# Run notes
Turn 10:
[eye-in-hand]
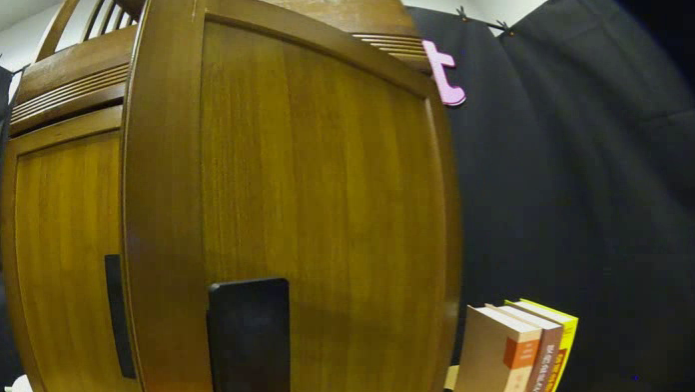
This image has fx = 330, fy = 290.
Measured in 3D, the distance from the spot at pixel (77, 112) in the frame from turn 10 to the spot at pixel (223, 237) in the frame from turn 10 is thirty-three centimetres.
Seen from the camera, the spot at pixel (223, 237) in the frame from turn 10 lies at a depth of sixteen centimetres.
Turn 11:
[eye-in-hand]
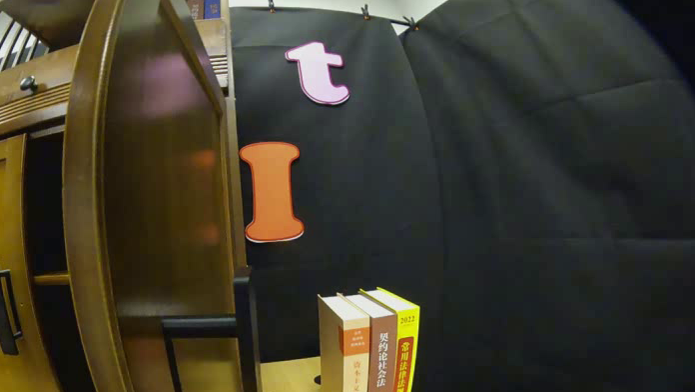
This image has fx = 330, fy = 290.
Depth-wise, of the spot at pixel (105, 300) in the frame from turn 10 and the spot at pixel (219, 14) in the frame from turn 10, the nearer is the spot at pixel (219, 14) in the frame from turn 10.
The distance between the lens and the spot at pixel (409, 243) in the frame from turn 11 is one hundred eight centimetres.
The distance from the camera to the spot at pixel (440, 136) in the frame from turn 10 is thirty-four centimetres.
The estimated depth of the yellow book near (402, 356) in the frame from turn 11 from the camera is forty-seven centimetres.
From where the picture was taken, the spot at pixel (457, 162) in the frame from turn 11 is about one hundred ten centimetres away.
